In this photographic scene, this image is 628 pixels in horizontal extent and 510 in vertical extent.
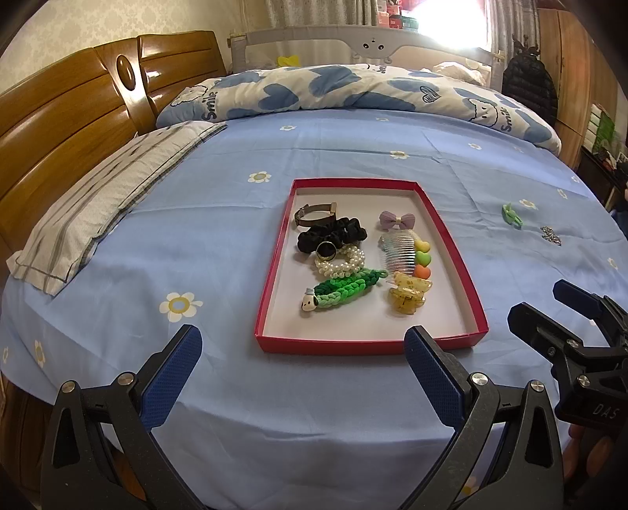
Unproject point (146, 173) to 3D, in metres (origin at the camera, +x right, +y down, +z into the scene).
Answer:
(-0.388, -0.210, 0.483)

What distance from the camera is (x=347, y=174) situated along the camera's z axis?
0.439 metres

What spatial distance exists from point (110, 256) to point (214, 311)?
25.9cm

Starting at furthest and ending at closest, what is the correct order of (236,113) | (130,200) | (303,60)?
1. (303,60)
2. (236,113)
3. (130,200)

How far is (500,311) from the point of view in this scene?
0.677 ft

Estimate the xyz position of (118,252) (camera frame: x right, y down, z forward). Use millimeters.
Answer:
(-315, -11, 327)

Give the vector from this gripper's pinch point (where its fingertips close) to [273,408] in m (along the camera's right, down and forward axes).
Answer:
(-0.023, 0.084, 0.035)

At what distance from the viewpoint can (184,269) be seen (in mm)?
288

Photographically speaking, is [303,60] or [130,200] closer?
[130,200]

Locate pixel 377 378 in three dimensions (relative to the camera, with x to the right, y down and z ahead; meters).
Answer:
(0.062, 0.100, 0.179)

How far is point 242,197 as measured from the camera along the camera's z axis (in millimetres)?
403

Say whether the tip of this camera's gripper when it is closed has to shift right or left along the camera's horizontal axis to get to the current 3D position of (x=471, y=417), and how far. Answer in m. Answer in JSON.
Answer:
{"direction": "right", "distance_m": 0.049}

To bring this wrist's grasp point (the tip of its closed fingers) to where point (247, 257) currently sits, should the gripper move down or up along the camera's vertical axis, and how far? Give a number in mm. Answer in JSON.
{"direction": "up", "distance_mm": 37}

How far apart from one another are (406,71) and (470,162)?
0.702 metres

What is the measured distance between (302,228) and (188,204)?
233 mm

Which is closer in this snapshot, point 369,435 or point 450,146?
point 369,435

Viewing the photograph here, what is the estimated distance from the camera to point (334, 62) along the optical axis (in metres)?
1.194

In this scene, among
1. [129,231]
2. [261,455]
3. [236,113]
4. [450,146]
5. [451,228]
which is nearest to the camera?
[261,455]

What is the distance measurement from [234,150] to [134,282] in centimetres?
43.5

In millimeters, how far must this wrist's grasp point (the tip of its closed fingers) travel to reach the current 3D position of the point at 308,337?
93

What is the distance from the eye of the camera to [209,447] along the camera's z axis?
0.140 metres

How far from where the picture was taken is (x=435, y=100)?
2.262 ft

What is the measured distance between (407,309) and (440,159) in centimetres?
44.4

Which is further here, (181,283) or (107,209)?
(107,209)

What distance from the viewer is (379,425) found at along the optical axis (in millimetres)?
147

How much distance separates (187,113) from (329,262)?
879mm

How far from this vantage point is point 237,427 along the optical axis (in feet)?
0.500
